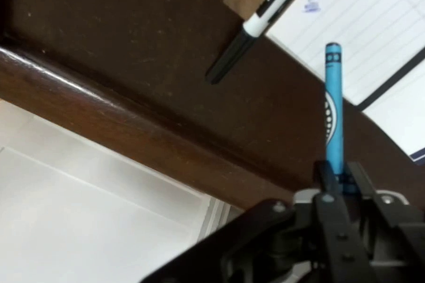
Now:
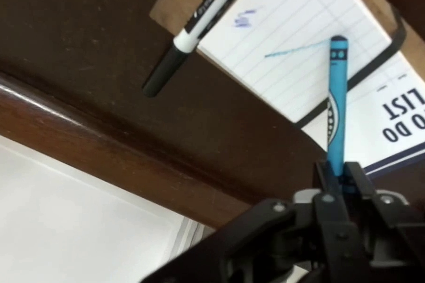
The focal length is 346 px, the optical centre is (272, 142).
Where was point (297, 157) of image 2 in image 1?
[347, 143]
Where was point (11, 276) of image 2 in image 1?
out of view
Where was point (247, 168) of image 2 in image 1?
[296, 157]
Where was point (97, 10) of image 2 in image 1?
[166, 1]
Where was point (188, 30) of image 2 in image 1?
[260, 14]
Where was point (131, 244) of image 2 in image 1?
[152, 251]
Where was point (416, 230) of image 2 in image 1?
on the gripper
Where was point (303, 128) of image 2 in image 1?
[364, 111]
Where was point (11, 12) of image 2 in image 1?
[83, 6]
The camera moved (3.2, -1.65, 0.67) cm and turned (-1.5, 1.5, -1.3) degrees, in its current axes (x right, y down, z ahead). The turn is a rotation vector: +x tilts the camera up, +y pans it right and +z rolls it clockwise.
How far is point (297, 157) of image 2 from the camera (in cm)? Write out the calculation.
In image 1: (347, 143)
Lens distortion: small
Without the rotation = (347, 143) rotated by (1.5, -1.5, 1.3) degrees = (338, 136)
Disparity in x = 338 - 297 = 41 px
Pixels from centre = 338 - 272 = 66 px
Depth = (focal length × move right - pixels from centre × move ahead) / disparity = (346 × 3.2 - 66 × 0.67) / 41 = (1107.2 - 44.22) / 41 = 1062.98 / 41 = 25.9 cm
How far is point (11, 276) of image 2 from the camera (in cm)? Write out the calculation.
In image 1: out of view, so can't triangulate
Depth ≈ 106.4 cm
